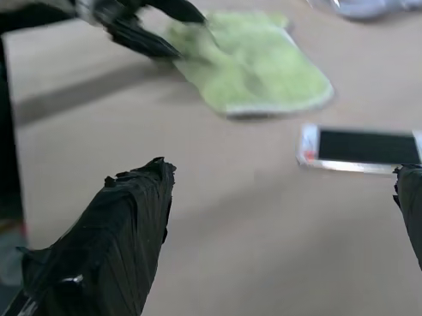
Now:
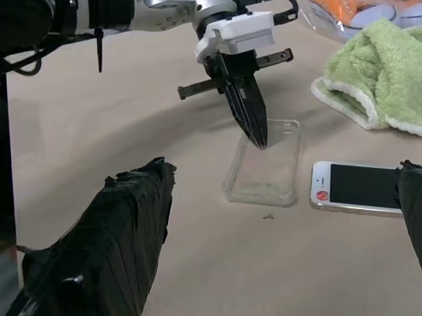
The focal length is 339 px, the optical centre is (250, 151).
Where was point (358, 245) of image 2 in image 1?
[341, 197]
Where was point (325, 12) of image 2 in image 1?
out of view
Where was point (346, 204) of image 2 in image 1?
[333, 161]
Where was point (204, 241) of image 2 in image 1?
[195, 195]
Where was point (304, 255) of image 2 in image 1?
[289, 206]
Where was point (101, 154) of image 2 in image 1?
[97, 119]
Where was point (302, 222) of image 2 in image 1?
[289, 178]
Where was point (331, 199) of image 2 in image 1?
[318, 157]
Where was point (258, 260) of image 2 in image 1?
[246, 211]
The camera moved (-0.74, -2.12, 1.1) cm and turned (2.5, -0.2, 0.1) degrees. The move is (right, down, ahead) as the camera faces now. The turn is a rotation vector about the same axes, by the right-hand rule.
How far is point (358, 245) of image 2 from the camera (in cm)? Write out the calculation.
Match in image 1: (341, 197)
Lens distortion: small
Without the rotation = (341, 197) rotated by (-2.5, 0.2, -0.1) degrees = (343, 212)
Disparity in y = 212 - 245 = -33 px
Pixels from centre = 212 - 151 = 61 px
Depth = (focal length * move down - pixels from centre * move ahead) / disparity = (339 * (-2.12) - 61 * 1.1) / (-33) = (-718.68 - 67.1) / (-33) = -785.78 / (-33) = 23.8 cm
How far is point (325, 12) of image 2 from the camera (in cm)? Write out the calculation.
Match in image 1: out of view, so can't triangulate
Depth by eye ~ 52.8 cm
